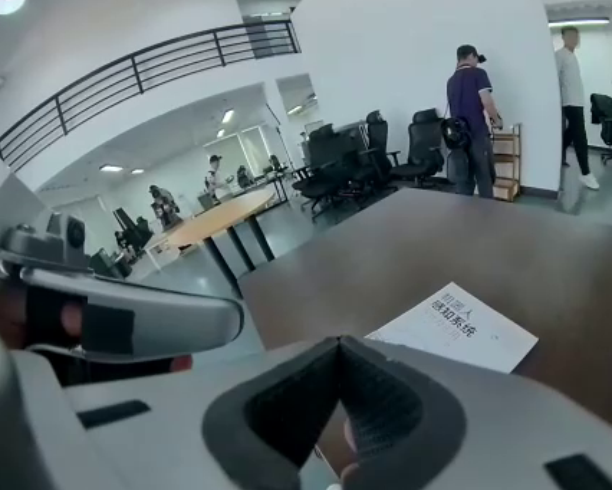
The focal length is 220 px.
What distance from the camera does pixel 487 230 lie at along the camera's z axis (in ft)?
1.457

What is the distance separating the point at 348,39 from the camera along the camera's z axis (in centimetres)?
254.3

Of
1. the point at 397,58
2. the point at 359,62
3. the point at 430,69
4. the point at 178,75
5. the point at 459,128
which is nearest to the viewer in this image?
the point at 459,128

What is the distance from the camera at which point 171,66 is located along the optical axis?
9.630ft

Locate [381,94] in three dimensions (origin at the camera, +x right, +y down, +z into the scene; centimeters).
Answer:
(105.2, -222.6, 266.2)

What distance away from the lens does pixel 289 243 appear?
107.66 inches

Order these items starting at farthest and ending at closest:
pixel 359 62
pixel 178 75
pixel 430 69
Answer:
pixel 178 75, pixel 359 62, pixel 430 69

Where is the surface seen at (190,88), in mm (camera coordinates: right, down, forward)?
(-2135, -2704, 3179)

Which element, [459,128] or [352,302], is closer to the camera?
[352,302]

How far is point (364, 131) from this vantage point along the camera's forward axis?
287.8 cm

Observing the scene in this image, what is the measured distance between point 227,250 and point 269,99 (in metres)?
2.903

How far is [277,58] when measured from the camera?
136.86 inches

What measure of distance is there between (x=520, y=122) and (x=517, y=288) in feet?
7.878

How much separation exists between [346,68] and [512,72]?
251.9cm

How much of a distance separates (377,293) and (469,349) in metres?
0.213

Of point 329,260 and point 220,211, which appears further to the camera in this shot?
point 220,211

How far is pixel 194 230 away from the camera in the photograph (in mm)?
1707

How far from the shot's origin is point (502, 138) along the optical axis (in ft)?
5.089

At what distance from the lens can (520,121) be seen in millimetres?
1346

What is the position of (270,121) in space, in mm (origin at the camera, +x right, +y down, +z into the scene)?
(-641, -2073, 3396)

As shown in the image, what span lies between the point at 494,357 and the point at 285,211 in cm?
388.0

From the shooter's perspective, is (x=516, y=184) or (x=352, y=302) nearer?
(x=352, y=302)

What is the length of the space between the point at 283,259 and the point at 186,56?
4569mm
